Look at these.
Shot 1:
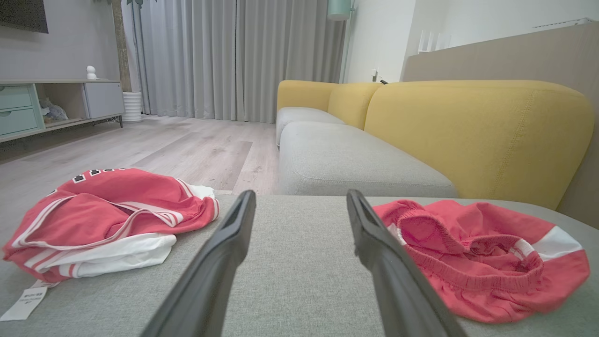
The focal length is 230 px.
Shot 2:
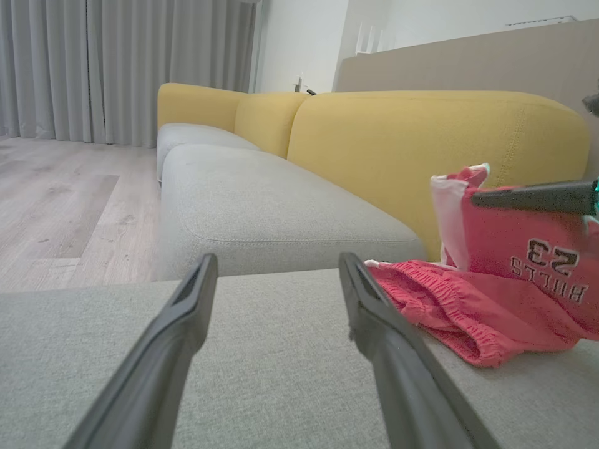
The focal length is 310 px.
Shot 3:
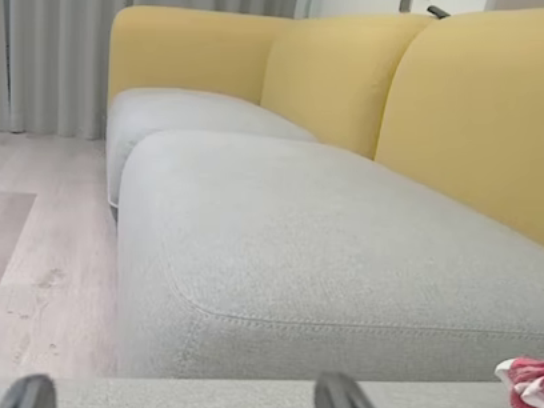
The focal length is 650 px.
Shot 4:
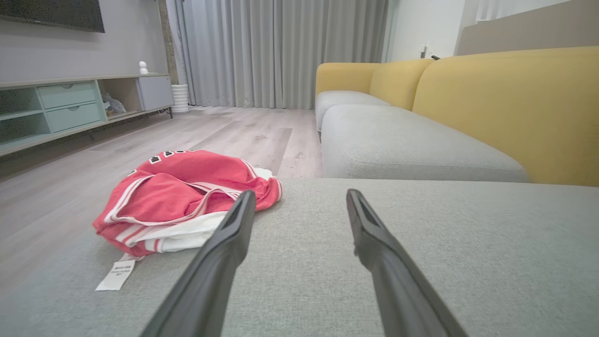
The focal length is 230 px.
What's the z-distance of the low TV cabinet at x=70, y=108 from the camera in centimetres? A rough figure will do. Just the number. 149
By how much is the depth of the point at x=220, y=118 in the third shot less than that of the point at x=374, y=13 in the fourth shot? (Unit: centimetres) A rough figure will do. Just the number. 112
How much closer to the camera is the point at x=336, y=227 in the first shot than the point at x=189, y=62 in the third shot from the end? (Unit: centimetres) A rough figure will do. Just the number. 272
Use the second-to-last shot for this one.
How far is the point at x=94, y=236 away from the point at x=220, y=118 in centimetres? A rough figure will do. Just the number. 50
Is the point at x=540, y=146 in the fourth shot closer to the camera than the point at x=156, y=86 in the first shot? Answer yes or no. Yes.
